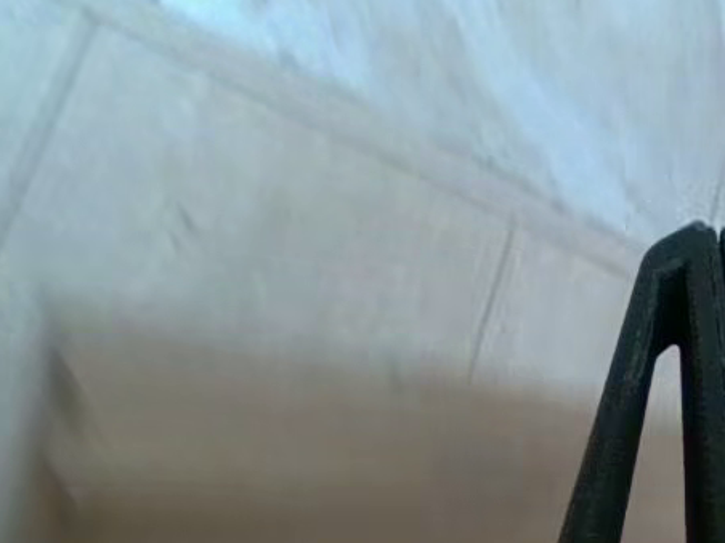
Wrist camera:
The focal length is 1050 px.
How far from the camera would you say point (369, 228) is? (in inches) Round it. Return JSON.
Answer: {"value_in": 19}
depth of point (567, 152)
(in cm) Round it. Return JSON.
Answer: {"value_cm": 53}
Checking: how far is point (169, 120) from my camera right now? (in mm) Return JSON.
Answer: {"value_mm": 453}
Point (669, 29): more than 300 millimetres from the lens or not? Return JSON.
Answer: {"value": true}
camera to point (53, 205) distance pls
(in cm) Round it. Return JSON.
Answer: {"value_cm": 43}
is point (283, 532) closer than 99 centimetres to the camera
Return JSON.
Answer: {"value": true}
